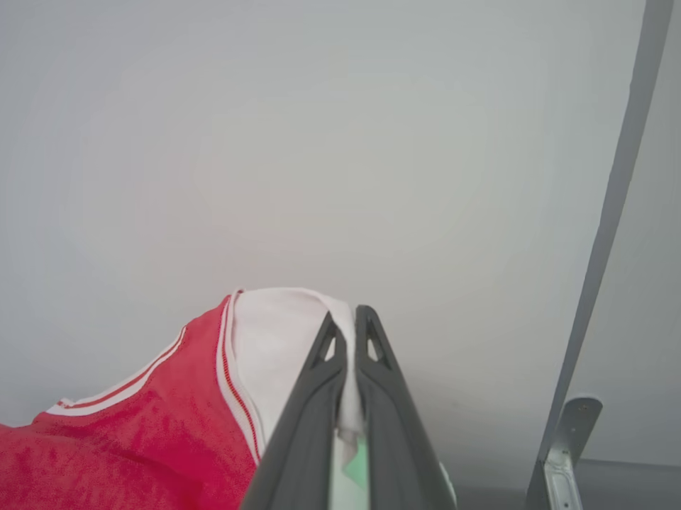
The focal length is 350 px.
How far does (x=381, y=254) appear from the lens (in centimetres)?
33.5

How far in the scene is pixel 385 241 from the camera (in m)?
0.33

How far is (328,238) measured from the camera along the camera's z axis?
13.20 inches

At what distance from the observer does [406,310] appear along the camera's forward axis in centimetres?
35.5

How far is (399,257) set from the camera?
33.4 centimetres

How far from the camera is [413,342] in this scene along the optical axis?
1.222ft
